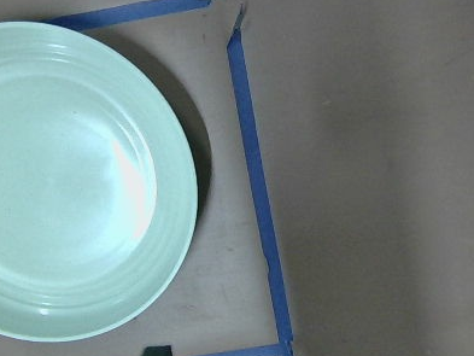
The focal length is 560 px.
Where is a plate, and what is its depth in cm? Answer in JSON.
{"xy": [44, 180], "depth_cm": 36.0}
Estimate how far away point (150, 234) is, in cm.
36.3
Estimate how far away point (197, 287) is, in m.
0.38
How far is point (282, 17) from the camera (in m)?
0.34
